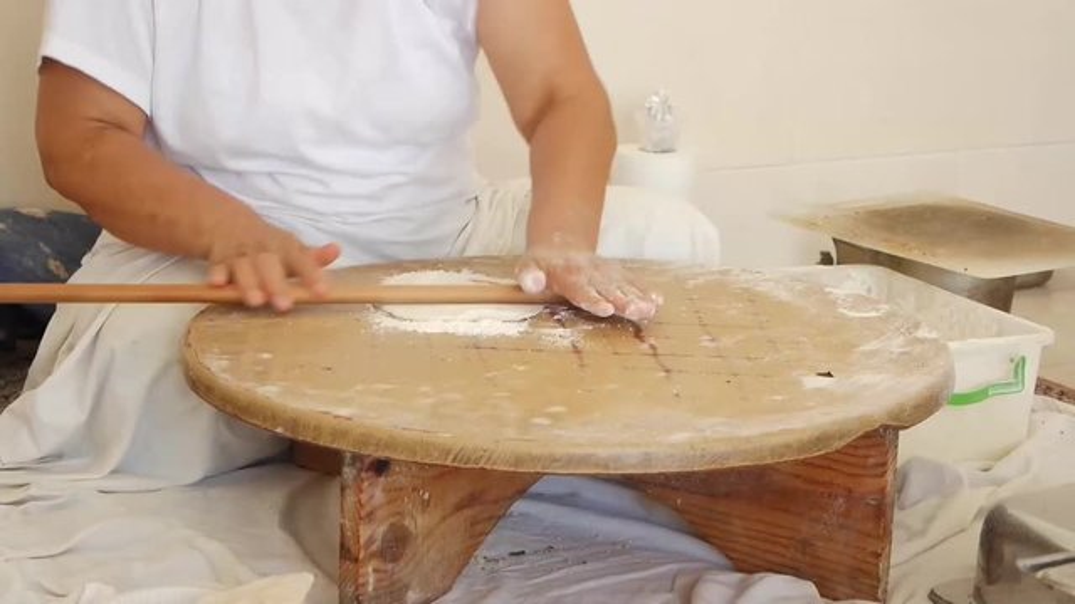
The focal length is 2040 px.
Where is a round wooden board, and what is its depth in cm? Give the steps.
Position in the image: (582, 380)
Opposite edges: (192, 380), (951, 373)
Apparent span = √((951 - 192)² + (380 - 373)²) = 759 px
Actual span ≈ 71.2 cm
Depth = focal length × actual span / apparent span = 2040 × 71.2 / 759 = 191.4 cm
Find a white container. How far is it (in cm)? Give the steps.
Position in the image: (976, 363)
Opposite edges: (859, 265), (1023, 440)
Apparent span = √((1023 - 859)² + (440 - 265)²) = 240 px
Actual span ≈ 30.6 cm
Depth = focal length × actual span / apparent span = 2040 × 30.6 / 240 = 260.1 cm
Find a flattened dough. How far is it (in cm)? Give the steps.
Position in the image: (456, 307)
Opposite edges: (383, 282), (543, 309)
Apparent span = √((543 - 383)² + (309 - 282)²) = 162 px
Actual span ≈ 16.4 cm
Depth = focal length × actual span / apparent span = 2040 × 16.4 / 162 = 206.5 cm
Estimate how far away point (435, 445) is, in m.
1.779
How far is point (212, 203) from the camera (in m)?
2.173
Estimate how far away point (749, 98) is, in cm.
345.9
